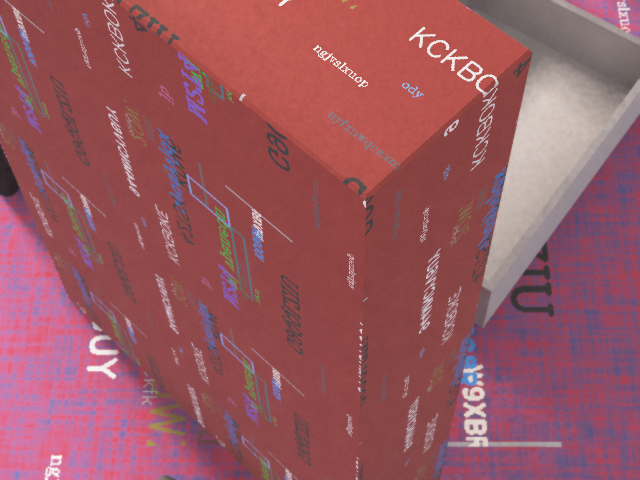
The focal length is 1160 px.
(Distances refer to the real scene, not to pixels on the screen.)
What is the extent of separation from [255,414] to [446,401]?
0.240 feet

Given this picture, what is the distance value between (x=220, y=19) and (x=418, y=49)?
0.150ft

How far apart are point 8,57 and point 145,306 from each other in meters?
0.126

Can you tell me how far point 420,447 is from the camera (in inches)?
17.20

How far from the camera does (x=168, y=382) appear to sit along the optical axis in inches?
20.58

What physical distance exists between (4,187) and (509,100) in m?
0.383

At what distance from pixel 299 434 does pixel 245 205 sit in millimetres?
139

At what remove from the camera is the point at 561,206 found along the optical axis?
563 mm

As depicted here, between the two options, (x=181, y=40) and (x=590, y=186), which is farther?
(x=590, y=186)

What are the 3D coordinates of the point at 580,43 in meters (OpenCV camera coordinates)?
(0.140, -0.105, 0.621)

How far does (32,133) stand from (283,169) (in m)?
0.174

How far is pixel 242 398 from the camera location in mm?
437

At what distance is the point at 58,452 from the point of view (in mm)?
529

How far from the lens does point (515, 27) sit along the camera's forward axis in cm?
64.4

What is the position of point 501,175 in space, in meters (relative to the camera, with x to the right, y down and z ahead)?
(0.047, -0.017, 0.300)

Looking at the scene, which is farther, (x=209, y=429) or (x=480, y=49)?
(x=209, y=429)

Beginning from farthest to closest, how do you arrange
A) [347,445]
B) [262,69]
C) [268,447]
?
[268,447], [347,445], [262,69]

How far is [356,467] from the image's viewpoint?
0.383 m

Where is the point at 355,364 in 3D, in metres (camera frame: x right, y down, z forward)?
(0.010, 0.034, 0.314)

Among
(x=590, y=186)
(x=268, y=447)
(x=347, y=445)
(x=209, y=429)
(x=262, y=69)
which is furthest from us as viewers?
(x=590, y=186)

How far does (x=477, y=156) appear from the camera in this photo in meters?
0.276

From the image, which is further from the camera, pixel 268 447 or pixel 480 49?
pixel 268 447

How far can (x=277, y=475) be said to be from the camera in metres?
0.482
